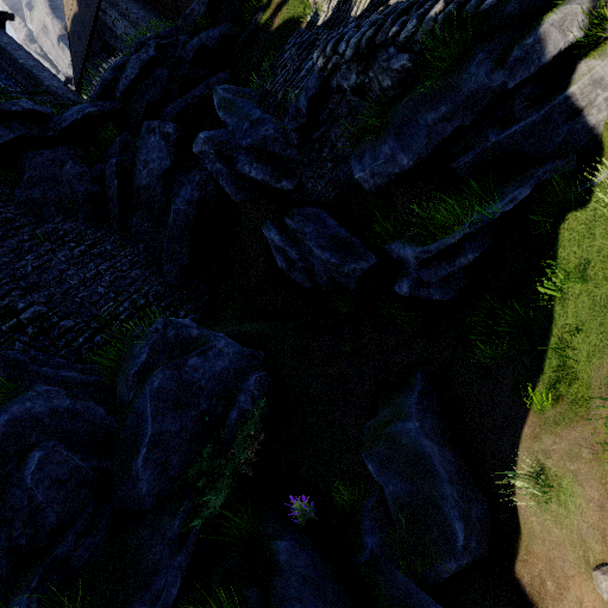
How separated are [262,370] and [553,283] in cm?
633

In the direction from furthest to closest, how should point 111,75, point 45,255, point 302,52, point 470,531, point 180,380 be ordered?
point 111,75
point 45,255
point 302,52
point 180,380
point 470,531

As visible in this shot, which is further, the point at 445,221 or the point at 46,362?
the point at 46,362

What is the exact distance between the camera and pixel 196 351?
8.95m

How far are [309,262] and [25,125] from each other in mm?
13213

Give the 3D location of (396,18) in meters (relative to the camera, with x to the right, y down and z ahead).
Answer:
(1.72, -5.34, 7.55)

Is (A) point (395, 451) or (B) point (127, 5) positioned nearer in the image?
(A) point (395, 451)

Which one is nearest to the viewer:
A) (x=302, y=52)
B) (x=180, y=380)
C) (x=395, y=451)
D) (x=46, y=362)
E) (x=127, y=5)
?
(x=395, y=451)

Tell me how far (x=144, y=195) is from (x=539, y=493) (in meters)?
16.4

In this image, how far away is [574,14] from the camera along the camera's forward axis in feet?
17.3

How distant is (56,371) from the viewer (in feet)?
32.0

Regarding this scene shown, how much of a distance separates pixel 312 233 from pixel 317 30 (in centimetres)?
668

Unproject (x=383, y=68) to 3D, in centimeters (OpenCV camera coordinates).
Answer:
(157, -467, 794)

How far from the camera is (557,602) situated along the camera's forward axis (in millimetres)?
4610

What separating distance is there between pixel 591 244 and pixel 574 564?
4.24 meters

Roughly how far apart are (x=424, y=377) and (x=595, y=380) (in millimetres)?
3523

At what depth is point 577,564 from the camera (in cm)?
437

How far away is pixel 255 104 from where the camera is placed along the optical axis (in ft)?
44.9

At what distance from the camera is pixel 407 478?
5.98 meters

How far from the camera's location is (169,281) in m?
15.5

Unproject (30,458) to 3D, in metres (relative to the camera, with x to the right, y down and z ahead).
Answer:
(-5.05, 2.86, 6.65)

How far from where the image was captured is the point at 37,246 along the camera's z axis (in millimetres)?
13563

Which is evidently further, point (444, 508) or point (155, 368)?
point (155, 368)
